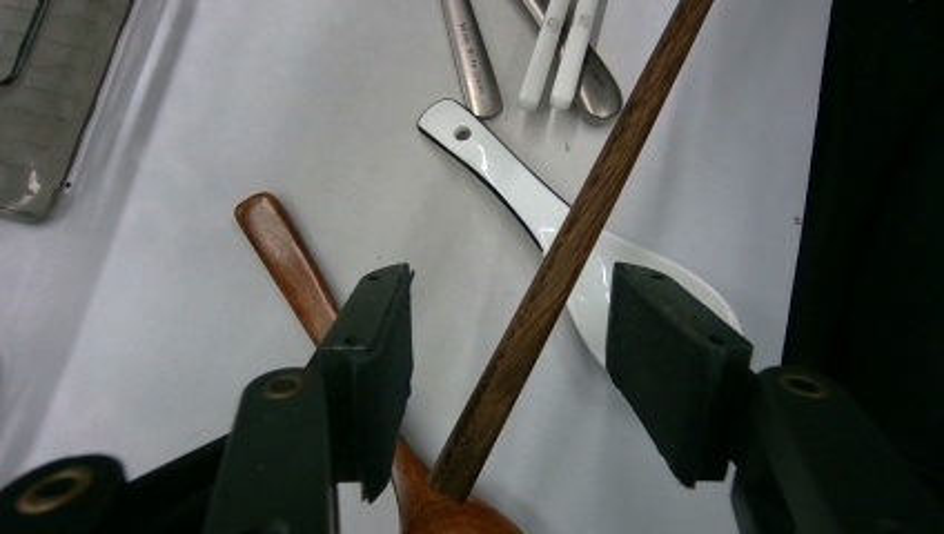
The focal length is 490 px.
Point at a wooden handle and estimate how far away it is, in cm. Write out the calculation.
Position in the image: (263, 219)
Opposite edges: (272, 277), (308, 255)
Span in the image = sqrt((308 - 272)^2 + (277 - 255)^2) = 42 px
True span: about 1.4 cm
Distance from the camera = focal length * true span / span in the image = 490 * 1.4 / 42 = 16.3 cm
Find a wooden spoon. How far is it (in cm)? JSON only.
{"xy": [312, 308], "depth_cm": 16.1}
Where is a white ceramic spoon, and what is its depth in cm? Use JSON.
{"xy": [453, 127], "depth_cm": 16.9}
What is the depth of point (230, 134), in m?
0.179
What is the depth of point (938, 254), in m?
0.182
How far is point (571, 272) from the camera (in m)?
0.094
